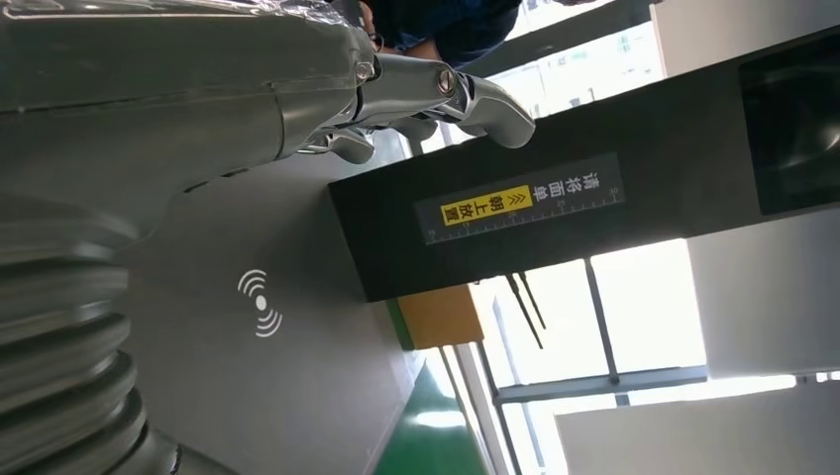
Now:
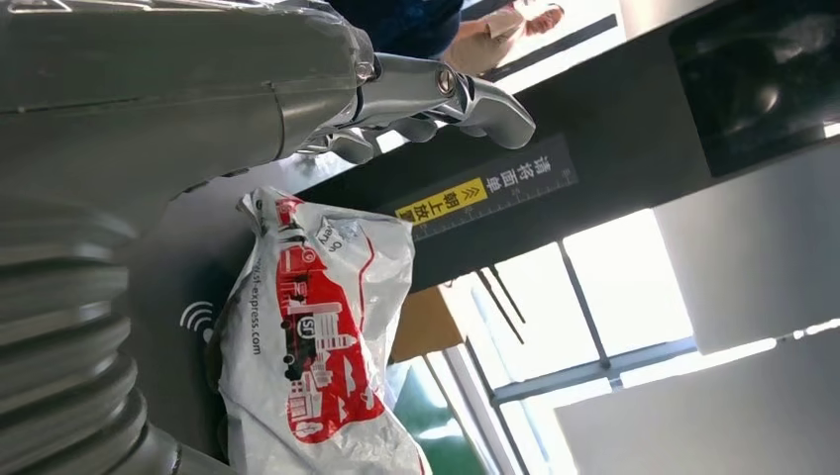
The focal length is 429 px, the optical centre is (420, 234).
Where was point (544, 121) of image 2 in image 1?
[598, 137]
